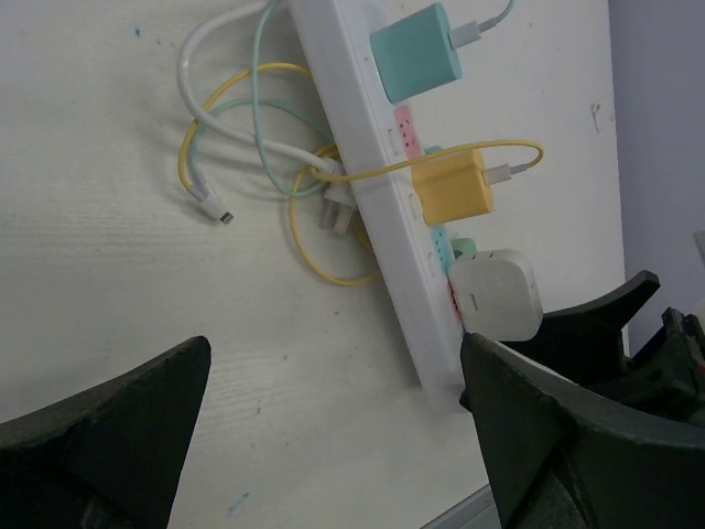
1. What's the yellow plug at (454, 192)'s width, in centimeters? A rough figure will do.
4 cm.
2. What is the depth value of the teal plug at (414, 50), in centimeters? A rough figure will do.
24 cm.
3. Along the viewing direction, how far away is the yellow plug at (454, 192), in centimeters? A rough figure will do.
27 cm.
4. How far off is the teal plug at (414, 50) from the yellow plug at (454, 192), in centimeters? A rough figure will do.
9 cm.
